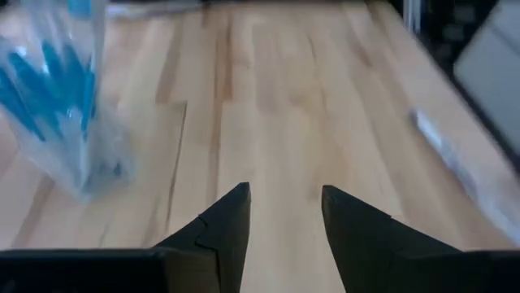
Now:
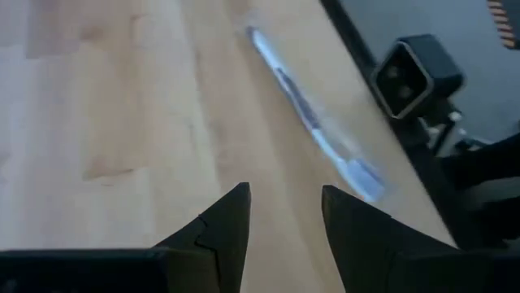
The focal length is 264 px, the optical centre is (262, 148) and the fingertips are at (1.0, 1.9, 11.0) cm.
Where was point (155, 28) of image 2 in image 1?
[340, 102]
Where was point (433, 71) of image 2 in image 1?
out of view
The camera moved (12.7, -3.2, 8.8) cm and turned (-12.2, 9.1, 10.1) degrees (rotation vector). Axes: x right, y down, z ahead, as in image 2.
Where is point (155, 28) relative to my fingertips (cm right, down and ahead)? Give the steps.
Match in image 1: (340, 102)
Lens distortion: small
Corrected for the turn = (340, 102) rotated by (12.2, -9.1, -10.1) degrees = (285, 34)
Parallax in x = 285 − 155 = 130 px
Pixels from centre = 285 − 262 = 23 px
Depth = (focal length × move right − pixels from centre × move ahead) ÷ parallax = (264 × 12.7 − 23 × 8.8) ÷ 130 = (3352.8 − 202.4) ÷ 130 = 3150.4 ÷ 130 = 24.2 cm
Right of the camera ≈ -9.9 cm
Down from the camera ≈ -11.2 cm
From the fingertips = (right, down, depth) − fingertips = (-9.9, -11.2, 24.2) − (1.0, 1.9, 11.0) = (-10.9, -13.1, 13.2) cm
Between the fingers? no
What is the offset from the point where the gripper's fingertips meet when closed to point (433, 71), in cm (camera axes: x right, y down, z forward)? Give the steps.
Match in image 1: out of view, so can't triangulate
Depth ≈ 16.7 cm
Right of the camera ≈ 11.0 cm
Down from the camera ≈ -5.0 cm
From the fingertips = (right, down, depth) − fingertips = (11.0, -5.0, 16.7) − (1.0, 1.9, 11.0) = (10.0, -6.9, 5.7) cm
Between the fingers? no
